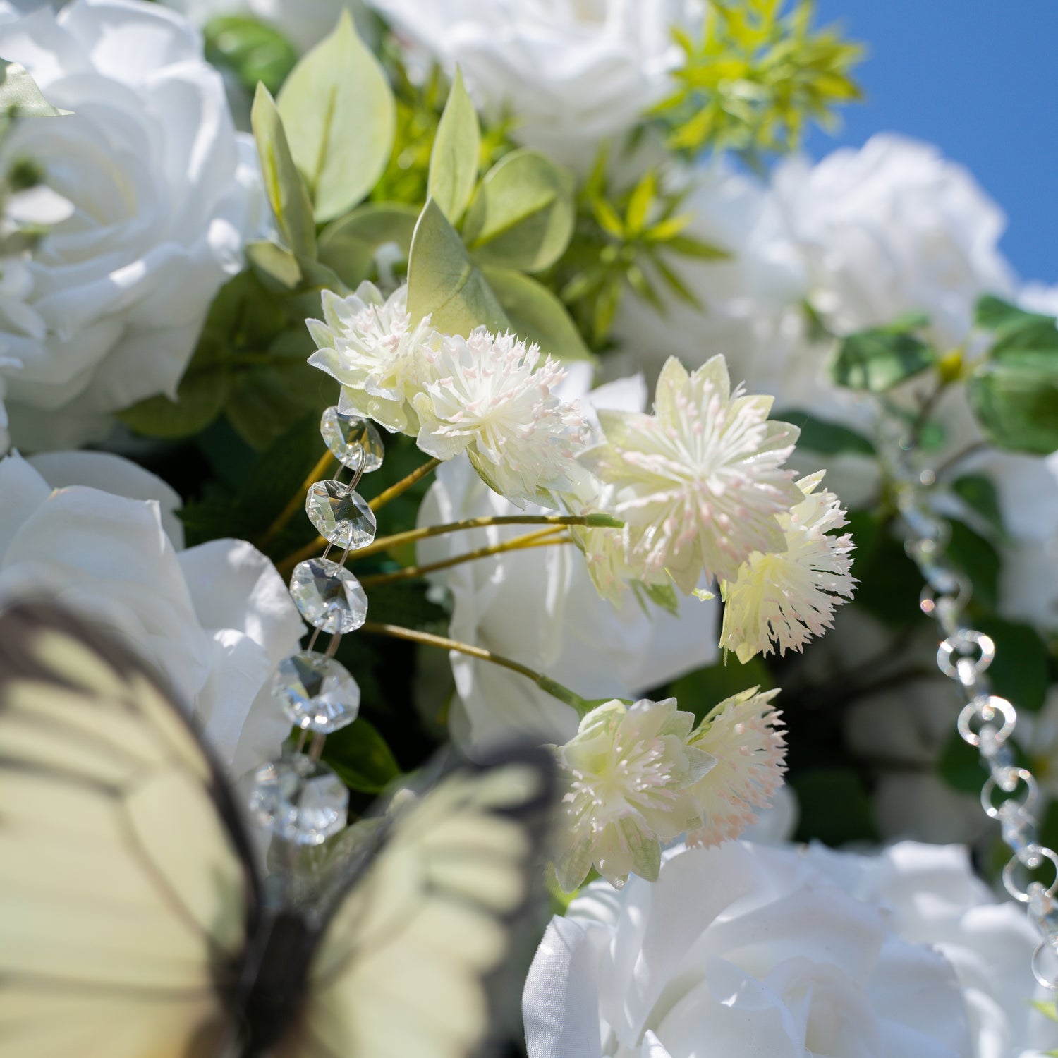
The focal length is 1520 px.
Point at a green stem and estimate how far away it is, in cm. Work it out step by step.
Pixel: (487, 523)
Edges: (349, 552), (618, 518)
Span in the image = sqrt((618 - 349)^2 + (552 - 518)^2) = 271 px
Physical span: about 4.7 cm
Depth = focal length * physical span / span in the image = 1520 * 4.7 / 271 = 26.4 cm
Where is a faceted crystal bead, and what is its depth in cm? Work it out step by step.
Pixel: (298, 799)
Edges: (253, 779), (345, 820)
Span in the image = sqrt((345 - 253)^2 + (820 - 779)^2) = 101 px
Physical span: about 1.5 cm
Depth = focal length * physical span / span in the image = 1520 * 1.5 / 101 = 22.6 cm
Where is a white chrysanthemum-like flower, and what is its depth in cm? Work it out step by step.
Pixel: (697, 475)
Edges: (693, 590), (700, 367)
Span in the image = sqrt((700 - 693)^2 + (590 - 367)^2) = 223 px
Physical span: about 3.4 cm
Depth = focal length * physical span / span in the image = 1520 * 3.4 / 223 = 23.2 cm
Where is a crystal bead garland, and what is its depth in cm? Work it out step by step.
Pixel: (312, 671)
Edges: (293, 842), (353, 417)
Span in the image = sqrt((353 - 293)^2 + (842 - 417)^2) = 429 px
Physical span: about 6.7 cm
Depth = focal length * physical span / span in the image = 1520 * 6.7 / 429 = 23.7 cm
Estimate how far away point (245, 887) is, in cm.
20.0
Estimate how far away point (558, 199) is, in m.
0.338
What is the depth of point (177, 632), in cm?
25.3
